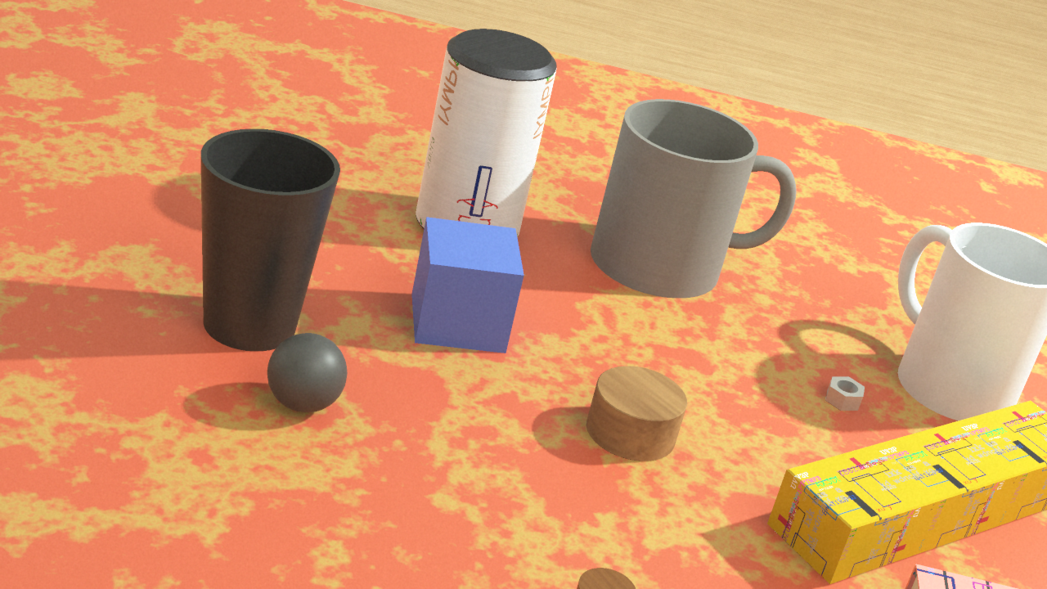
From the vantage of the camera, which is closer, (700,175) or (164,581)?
(164,581)

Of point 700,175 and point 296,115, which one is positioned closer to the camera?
point 700,175

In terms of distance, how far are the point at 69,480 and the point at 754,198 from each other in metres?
0.561

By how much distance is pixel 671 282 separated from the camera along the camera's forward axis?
96.9 cm

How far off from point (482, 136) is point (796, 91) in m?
2.398

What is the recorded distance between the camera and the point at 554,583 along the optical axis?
2.394 feet

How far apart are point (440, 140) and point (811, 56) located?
2.599 metres

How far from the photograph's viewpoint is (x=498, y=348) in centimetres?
88.4

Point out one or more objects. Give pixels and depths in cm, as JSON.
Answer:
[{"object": "ball", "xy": [307, 372], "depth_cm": 77.8}, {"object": "mug", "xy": [973, 318], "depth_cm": 89.0}]

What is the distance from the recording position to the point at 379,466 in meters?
0.778

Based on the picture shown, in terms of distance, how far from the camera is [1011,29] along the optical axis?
12.667 ft

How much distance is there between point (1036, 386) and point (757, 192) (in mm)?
250

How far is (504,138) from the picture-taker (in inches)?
36.74

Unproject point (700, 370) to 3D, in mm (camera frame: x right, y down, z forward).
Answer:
(101, 44, 911)

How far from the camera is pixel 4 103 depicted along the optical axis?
101.8 cm

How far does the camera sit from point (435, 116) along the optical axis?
95.3cm

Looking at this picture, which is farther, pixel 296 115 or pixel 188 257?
pixel 296 115

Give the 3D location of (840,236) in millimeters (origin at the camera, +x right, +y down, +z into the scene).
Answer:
(218, -40, 1095)
